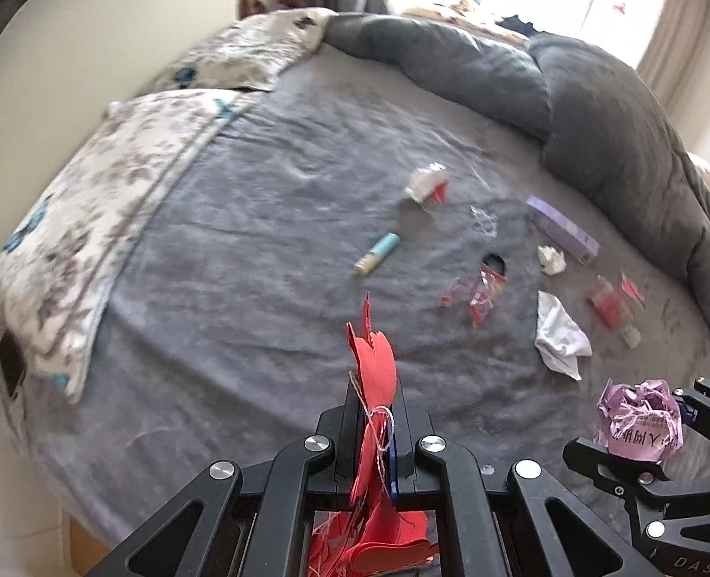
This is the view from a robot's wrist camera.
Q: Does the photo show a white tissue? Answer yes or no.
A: Yes
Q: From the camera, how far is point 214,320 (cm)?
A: About 32.2 centimeters
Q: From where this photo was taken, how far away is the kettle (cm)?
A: I don't see a kettle.
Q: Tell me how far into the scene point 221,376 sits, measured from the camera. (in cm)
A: About 29.0 centimeters
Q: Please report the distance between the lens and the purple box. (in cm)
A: About 39.7 centimeters
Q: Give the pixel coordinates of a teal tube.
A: 378,253
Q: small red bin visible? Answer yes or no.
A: No
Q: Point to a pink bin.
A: This image doesn't seem to have a pink bin in it.
